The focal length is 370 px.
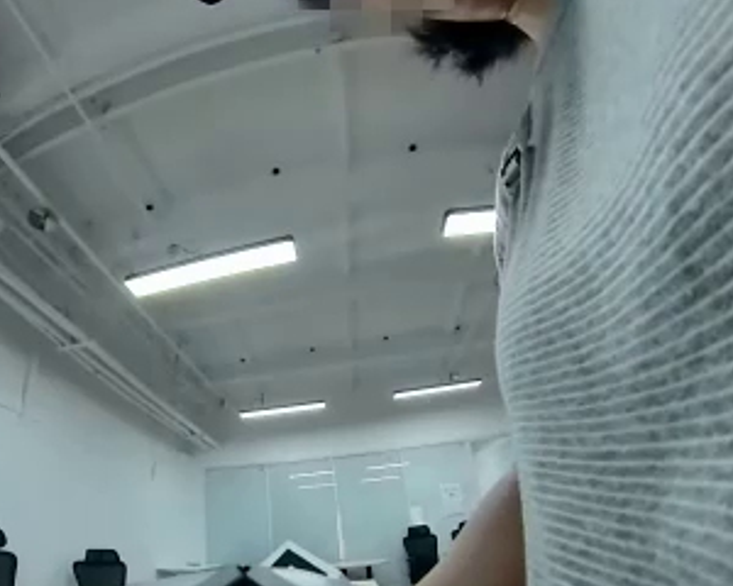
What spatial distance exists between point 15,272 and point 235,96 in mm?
1910

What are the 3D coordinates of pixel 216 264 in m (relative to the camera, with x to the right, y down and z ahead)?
(-1.061, -0.237, 2.561)

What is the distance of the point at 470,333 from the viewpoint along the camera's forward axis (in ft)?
15.530

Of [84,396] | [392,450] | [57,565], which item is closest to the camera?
[57,565]

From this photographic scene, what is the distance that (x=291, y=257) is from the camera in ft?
8.928

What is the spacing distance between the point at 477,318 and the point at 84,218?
4125 mm

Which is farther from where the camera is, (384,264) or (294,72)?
(384,264)

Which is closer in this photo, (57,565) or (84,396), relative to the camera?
(57,565)

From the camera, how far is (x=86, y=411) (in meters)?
2.652

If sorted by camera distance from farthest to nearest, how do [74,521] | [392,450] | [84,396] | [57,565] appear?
[392,450] → [84,396] → [74,521] → [57,565]

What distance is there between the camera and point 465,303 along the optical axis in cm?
425.9

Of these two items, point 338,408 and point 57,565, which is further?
point 338,408

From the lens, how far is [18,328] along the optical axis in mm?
2115

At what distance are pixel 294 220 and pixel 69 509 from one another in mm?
3119

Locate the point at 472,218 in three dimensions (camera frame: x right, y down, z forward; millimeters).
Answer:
(781, -549, 2889)

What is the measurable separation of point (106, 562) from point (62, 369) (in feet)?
6.005

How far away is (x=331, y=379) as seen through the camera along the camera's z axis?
15.654ft

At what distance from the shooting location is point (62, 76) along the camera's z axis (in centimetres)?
154.2

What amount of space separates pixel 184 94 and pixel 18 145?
1.146 meters

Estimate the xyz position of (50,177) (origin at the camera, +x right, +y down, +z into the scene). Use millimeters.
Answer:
(-2060, -951, 1960)

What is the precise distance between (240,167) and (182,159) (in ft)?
1.320

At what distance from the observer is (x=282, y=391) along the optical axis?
476.8 cm

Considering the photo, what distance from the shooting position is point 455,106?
258.2 cm
